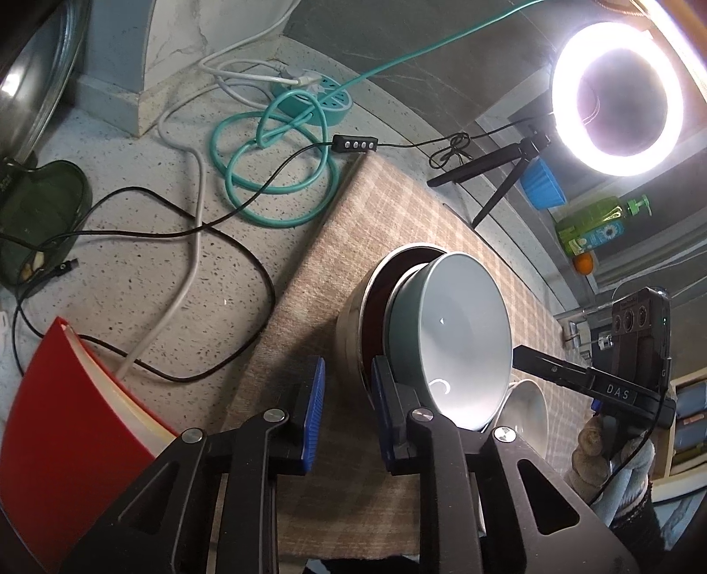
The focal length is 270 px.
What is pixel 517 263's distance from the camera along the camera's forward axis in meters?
0.500

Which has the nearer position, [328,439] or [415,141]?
[328,439]

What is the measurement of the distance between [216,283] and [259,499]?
7.17 inches

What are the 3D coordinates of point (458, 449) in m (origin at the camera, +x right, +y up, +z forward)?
(0.030, -0.043, 0.062)

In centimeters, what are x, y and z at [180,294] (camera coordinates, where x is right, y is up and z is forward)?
(-12.3, -0.1, 17.1)

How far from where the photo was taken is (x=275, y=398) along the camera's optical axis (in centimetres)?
16.8

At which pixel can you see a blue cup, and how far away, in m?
[541, 186], 0.410 m

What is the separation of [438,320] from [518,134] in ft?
1.781

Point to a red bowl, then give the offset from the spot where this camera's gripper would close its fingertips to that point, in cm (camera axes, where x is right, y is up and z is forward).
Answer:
[385,287], offset (2.1, 3.8, 2.2)

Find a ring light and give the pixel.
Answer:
(617,93)

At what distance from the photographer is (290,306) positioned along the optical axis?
0.192m

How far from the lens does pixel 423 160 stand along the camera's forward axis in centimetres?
42.1

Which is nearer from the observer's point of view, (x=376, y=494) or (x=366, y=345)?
(x=366, y=345)

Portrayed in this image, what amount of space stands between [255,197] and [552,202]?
1.810 feet

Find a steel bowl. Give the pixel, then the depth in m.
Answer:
(349,327), 0.142 m

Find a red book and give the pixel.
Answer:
(58,424)

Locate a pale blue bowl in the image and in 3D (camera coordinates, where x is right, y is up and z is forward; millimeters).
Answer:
[455,336], at (71, -29, 170)

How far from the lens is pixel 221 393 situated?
17.5 centimetres

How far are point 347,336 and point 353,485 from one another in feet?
0.437

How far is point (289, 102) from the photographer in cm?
27.8

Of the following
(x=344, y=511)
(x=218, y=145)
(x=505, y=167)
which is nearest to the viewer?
(x=344, y=511)

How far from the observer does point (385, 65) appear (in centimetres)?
25.2

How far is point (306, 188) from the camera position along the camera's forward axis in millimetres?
273
